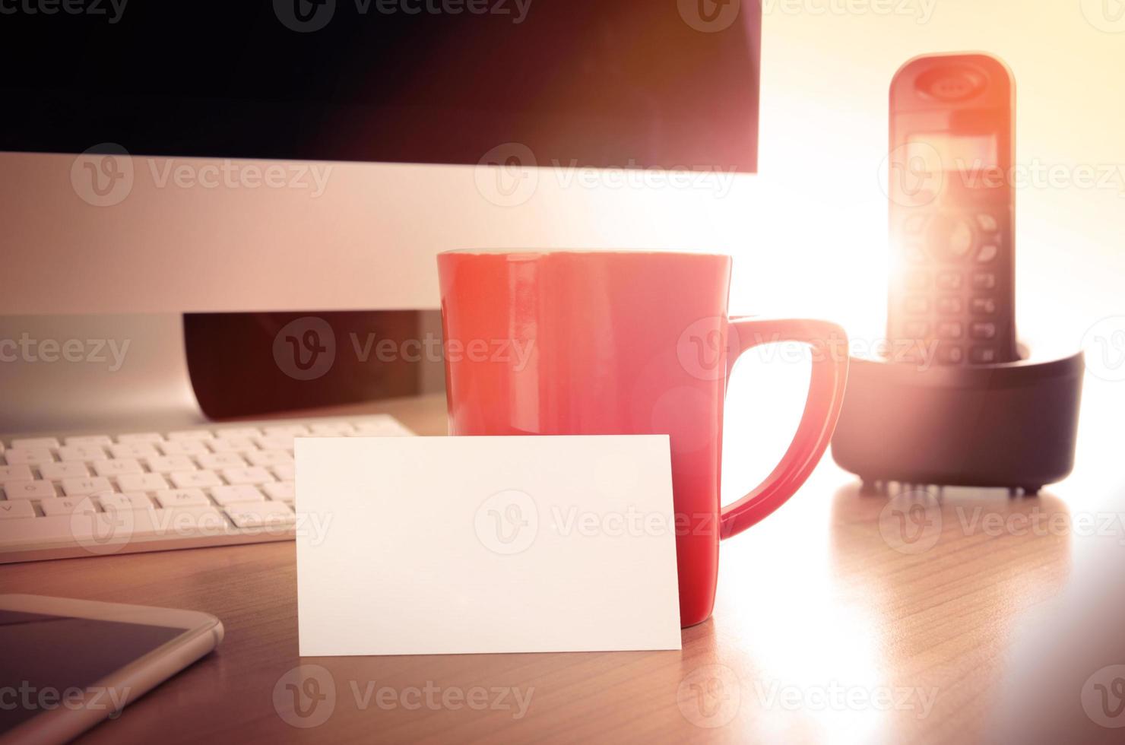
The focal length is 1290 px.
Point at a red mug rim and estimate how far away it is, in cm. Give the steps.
Location: (579, 251)
Opposite edges: (438, 253), (730, 255)
Apparent size = sqrt((730 - 438)^2 + (255 - 253)^2) = 292 px
Real size ≈ 7.2 cm
Distance = focal length * real size / apparent size = 1290 * 7.2 / 292 = 31.8 cm
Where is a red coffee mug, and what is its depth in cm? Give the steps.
Location: (627, 372)
Opposite edges: (438, 268), (812, 467)
Apparent size = sqrt((812 - 438)^2 + (467 - 268)^2) = 424 px
Real size ≈ 10.6 cm
Distance = focal length * real size / apparent size = 1290 * 10.6 / 424 = 32.2 cm
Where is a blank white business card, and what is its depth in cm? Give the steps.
Location: (485, 543)
Opposite edges: (299, 543), (674, 543)
Apparent size = 674 - 299 = 375 px
Real size ≈ 9.4 cm
Distance = focal length * real size / apparent size = 1290 * 9.4 / 375 = 32.3 cm
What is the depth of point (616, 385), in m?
0.322
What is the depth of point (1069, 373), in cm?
47.4
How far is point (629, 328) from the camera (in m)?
0.317
